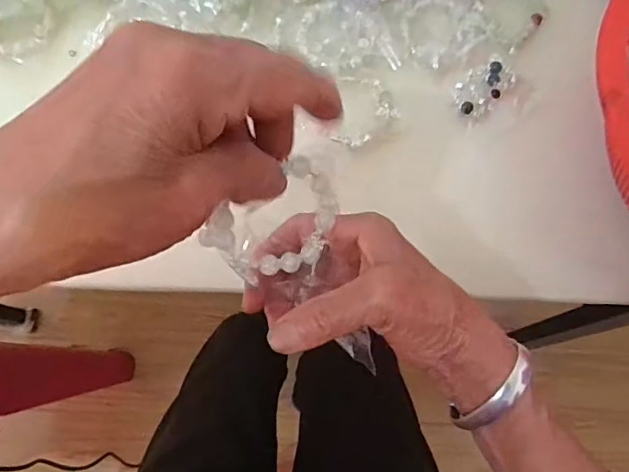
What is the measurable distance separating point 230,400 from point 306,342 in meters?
0.36

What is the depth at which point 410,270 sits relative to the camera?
0.24 metres

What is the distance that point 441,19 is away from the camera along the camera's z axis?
40.3 centimetres

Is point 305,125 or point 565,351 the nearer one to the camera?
point 305,125

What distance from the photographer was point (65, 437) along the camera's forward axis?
1.01m

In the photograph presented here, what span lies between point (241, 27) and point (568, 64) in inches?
10.22

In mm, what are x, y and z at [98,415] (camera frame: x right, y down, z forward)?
(-448, 372, 1048)

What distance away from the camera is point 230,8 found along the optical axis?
1.292 feet

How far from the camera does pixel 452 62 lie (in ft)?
1.28

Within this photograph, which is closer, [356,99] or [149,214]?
[149,214]

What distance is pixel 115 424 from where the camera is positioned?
1050mm

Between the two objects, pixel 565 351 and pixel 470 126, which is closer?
pixel 470 126

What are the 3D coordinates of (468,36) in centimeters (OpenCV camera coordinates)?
(12.1, -15.7, 39.7)

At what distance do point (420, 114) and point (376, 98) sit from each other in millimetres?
36

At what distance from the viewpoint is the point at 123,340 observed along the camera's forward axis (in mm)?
1113

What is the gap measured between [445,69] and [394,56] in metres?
0.04

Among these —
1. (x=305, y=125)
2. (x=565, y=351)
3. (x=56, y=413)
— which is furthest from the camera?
(x=565, y=351)

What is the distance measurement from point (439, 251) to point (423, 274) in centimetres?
10.8

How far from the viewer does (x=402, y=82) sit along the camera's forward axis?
0.39 m

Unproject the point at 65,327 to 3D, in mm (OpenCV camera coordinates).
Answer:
(-550, 202, 1116)

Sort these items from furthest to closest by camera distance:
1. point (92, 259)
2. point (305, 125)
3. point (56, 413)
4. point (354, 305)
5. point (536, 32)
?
point (56, 413) → point (536, 32) → point (305, 125) → point (354, 305) → point (92, 259)

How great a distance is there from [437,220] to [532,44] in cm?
16.9

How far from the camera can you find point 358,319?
236 millimetres
